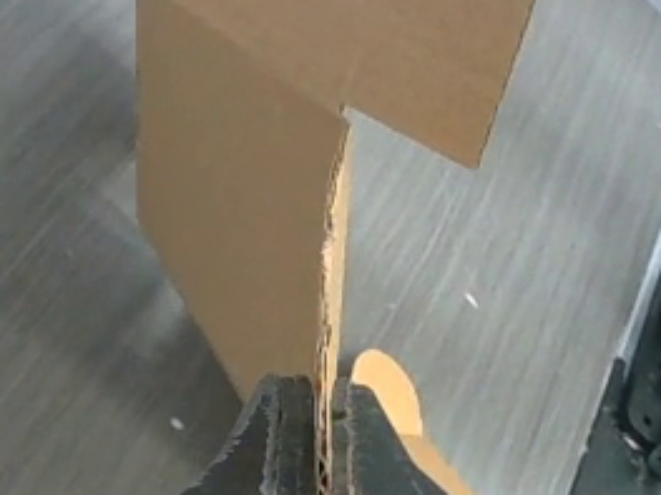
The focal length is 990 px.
Work out how far point [413, 199] is from the camera's viewpoint. Use metres. -> 0.530 m
how far is point [413, 199] from point [448, 111] in real life
Use metres. -> 0.360 m
Which is further into the scene, point [448, 111] or point [511, 242]? -> point [511, 242]
Along the viewing direction, how far away is point [513, 317]? Use metres. -> 0.535 m
I'd like to know which is nearer the camera: point [8, 141] or point [405, 11]. -> point [405, 11]
What's the straight distance from point [513, 317] over to point [405, 11]? Use metres. -> 0.370 m
